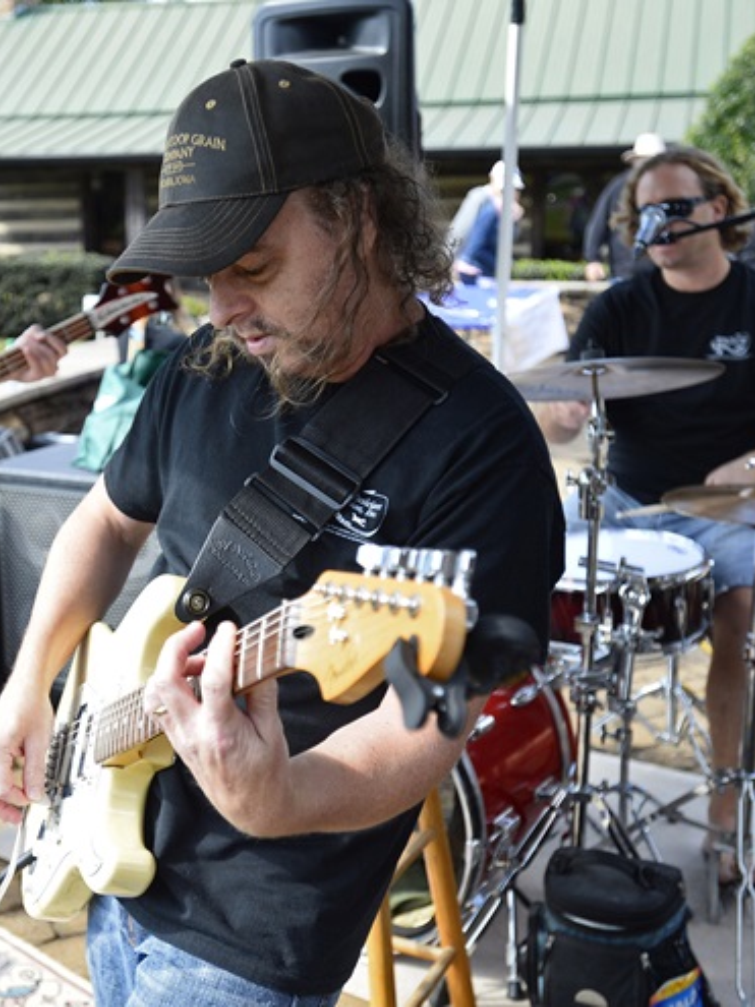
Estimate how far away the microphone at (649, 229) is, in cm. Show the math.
Opposite edges: (662, 205), (634, 251)
True size across the line of sight ~ 14.4 cm
Size in the image = sqrt((662 - 634)**2 + (251 - 205)**2) = 54 px
Focal length ~ 1190 px
Depth = focal length * true size / size in the image = 1190 * 14.4 / 54 = 317.3 cm
